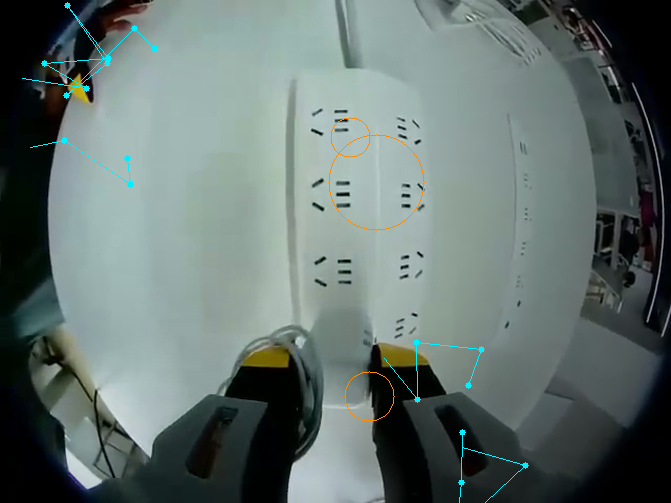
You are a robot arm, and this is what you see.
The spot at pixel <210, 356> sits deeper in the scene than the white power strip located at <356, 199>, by 2.6 centimeters.
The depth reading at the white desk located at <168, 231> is 13.0 centimeters.
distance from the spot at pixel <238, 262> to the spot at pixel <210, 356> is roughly 9.2 centimeters
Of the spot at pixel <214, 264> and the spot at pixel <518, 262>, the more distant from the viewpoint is the spot at pixel <518, 262>.
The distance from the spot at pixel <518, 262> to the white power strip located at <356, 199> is 23.0 centimeters.
